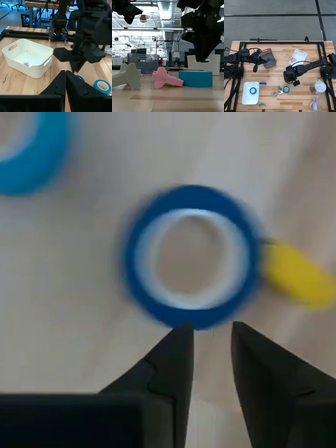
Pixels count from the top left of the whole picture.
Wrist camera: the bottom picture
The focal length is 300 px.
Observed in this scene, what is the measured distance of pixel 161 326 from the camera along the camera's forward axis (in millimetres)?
157

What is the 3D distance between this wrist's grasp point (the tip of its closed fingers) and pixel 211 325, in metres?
0.026

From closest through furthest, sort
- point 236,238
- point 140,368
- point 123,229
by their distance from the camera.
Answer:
point 140,368 → point 236,238 → point 123,229

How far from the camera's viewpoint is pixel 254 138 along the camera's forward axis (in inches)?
5.72

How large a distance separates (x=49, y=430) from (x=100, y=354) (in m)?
0.125

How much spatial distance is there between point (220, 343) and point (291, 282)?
1.98 inches

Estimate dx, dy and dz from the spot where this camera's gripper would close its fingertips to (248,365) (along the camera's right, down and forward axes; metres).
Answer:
(0.006, 0.004, -0.028)

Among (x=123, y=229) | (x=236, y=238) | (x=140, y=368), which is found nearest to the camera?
(x=140, y=368)

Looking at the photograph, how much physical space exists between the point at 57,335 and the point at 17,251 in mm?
45

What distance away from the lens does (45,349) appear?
155mm

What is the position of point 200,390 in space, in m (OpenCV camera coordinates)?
(0.018, 0.060, 0.165)

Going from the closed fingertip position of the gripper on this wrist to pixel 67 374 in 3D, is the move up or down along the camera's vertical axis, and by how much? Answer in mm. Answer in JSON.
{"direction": "down", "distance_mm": 30}

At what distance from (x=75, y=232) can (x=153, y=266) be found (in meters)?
0.041

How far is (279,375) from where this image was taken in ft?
0.210

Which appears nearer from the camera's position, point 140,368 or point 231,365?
point 140,368

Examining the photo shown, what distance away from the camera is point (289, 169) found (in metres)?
0.149

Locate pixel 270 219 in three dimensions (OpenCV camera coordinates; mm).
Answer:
(53, -31, 152)

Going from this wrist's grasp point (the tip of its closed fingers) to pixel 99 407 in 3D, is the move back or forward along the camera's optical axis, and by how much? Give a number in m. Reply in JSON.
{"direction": "back", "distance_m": 0.073}

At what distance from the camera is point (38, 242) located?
0.147 metres

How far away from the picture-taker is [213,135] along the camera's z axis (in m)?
0.144

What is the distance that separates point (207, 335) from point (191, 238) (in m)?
0.052

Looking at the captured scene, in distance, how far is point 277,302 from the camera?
0.159 m

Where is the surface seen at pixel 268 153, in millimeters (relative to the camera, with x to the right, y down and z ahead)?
(49, -62, 147)

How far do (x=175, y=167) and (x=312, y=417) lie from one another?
12.4 centimetres

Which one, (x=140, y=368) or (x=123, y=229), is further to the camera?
(x=123, y=229)

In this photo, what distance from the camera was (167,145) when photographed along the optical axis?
5.64 inches

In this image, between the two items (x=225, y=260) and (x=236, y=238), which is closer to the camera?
(x=236, y=238)
